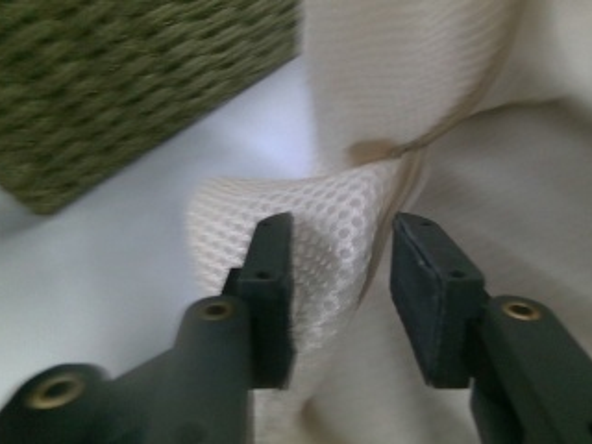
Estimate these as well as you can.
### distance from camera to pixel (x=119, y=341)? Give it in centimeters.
Approximately 16.0 centimeters.

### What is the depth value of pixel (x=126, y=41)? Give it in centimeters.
Maybe 20.9 centimeters.

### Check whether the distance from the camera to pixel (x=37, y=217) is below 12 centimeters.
No.

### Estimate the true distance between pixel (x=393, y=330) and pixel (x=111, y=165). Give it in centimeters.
That's roughly 19.1 centimeters.

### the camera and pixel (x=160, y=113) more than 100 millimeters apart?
Yes.

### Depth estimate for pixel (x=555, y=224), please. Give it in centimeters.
I'd estimate 13.4 centimeters.

